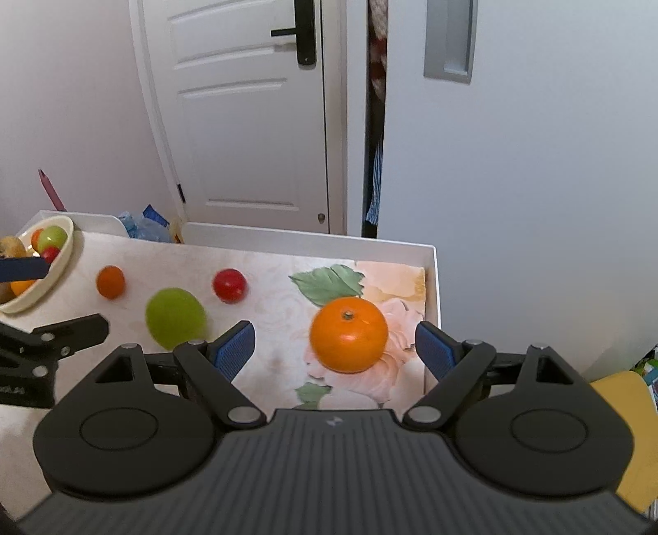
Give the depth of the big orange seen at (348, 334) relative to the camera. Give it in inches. About 8.1 inches
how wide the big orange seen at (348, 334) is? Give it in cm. About 5.8 centimetres
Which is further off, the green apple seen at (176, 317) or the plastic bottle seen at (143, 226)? The plastic bottle
